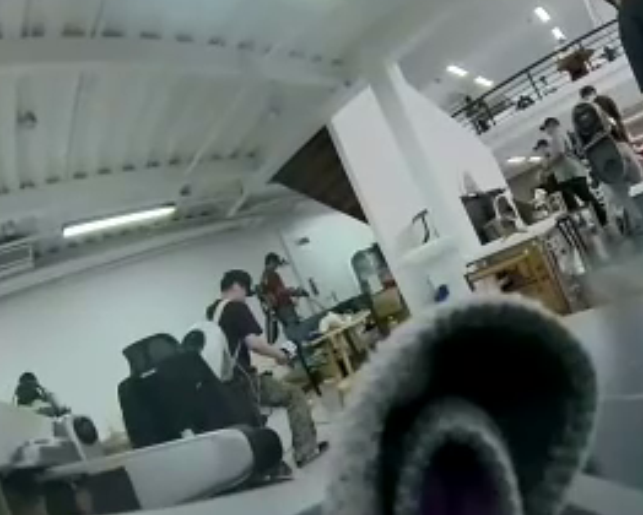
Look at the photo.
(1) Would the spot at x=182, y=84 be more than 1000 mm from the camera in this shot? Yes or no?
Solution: yes
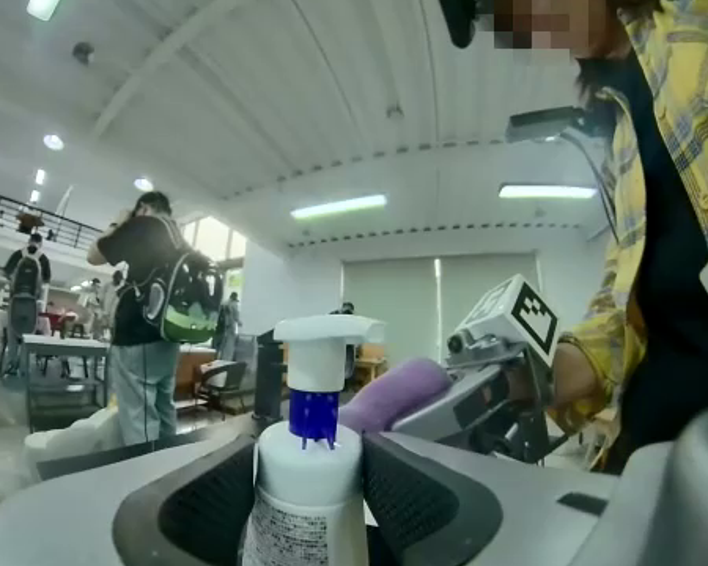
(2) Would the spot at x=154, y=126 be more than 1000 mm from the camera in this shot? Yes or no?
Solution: yes
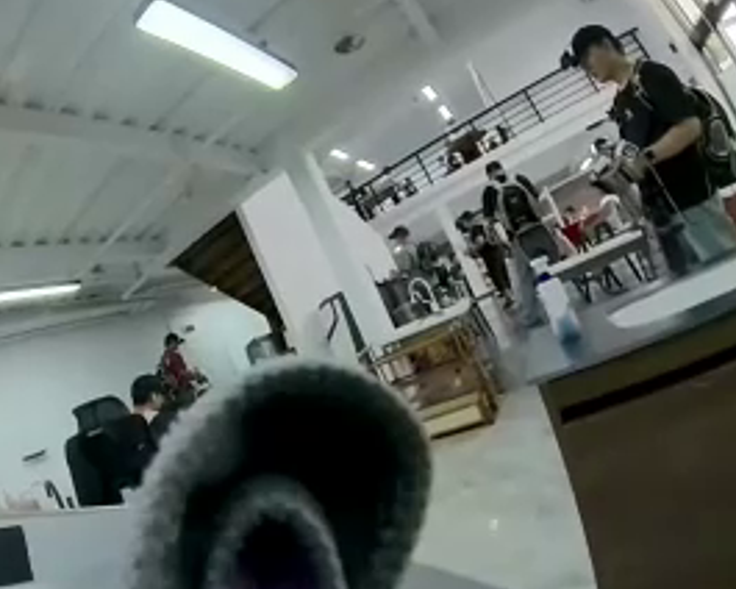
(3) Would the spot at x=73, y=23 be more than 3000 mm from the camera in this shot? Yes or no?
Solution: no
